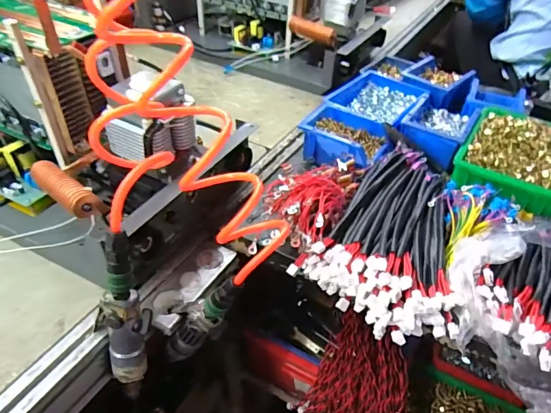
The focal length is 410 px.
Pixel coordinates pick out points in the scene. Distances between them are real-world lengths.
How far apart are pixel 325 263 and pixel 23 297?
15.34 inches

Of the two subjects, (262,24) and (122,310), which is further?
(262,24)

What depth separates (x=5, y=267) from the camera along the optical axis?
574 millimetres

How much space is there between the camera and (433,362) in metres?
0.842

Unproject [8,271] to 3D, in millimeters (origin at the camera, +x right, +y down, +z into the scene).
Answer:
(-358, 90, 568)

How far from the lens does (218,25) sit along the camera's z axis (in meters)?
1.203

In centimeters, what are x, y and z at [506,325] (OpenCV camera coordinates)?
(25.7, 13.3, 43.7)

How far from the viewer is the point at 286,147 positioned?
832 millimetres

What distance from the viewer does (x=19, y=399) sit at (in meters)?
0.433

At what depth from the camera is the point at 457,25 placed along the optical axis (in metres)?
1.499

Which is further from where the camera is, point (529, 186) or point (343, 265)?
point (529, 186)

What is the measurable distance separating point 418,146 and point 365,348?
376 millimetres

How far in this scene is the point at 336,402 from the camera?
0.687 m

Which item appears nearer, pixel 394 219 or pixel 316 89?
pixel 394 219

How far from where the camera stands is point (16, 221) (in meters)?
0.621

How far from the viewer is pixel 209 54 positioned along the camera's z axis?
113.8 cm

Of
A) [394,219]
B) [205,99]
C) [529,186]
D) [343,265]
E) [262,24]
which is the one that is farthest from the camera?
[262,24]

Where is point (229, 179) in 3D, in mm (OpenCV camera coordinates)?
(-47, -26, 442)

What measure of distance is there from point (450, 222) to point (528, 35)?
98.1cm

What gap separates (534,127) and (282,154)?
0.459 meters

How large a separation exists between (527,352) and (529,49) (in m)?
1.142

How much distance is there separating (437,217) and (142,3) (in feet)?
3.299

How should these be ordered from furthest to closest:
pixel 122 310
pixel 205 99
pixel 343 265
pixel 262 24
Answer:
pixel 262 24, pixel 205 99, pixel 343 265, pixel 122 310
